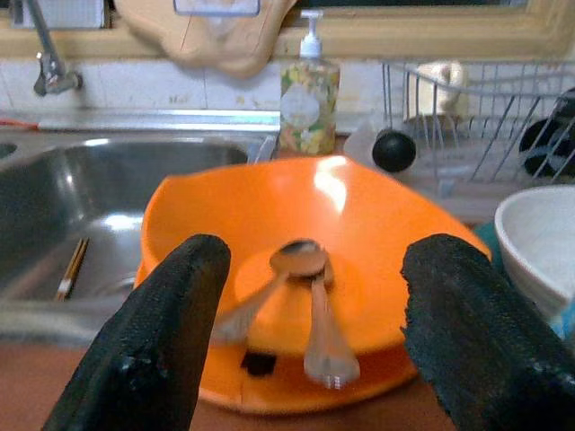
At what distance from the camera does the point at (62, 161) appear?
Options: 97.1 cm | 56.4 cm
Answer:
56.4 cm
From the camera, how far is the point at (63, 356)?
Options: 11.7 cm | 21.9 cm
Answer:
21.9 cm
Is the point at (124, 138) set back farther from the camera than the point at (508, 327)?
Options: No | Yes
Answer:
Yes
How far is the point at (36, 368) from where the picture was taken?
Options: 13.3 cm | 21.4 cm
Answer:
21.4 cm
